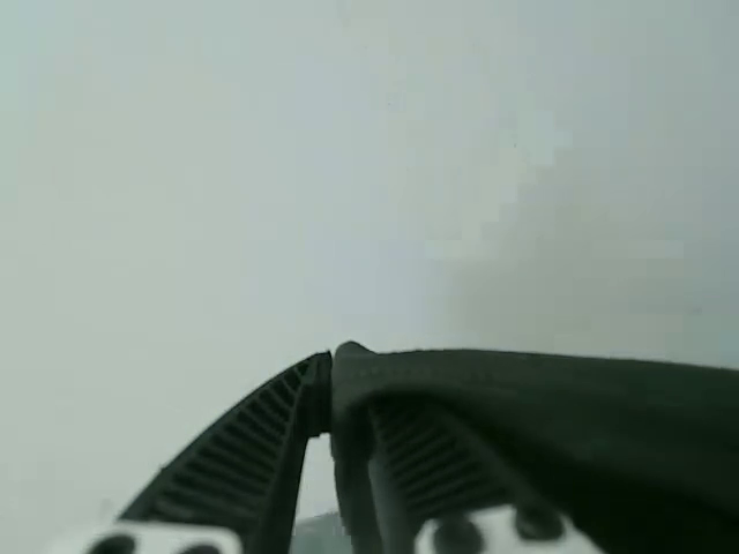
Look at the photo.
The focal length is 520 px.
camera range to the surface at 393,179 - 30 cm
camera range to the surface at 713,144 - 30 cm
farther of the surface at 316,533 and the surface at 618,195 - the surface at 316,533
Euclidean the surface at 316,533–the surface at 356,312 - 19 cm
camera-to-surface at 715,281 distance - 34 cm
the surface at 725,62 depth value - 28 cm
the surface at 618,195–the surface at 713,144 distance - 6 cm
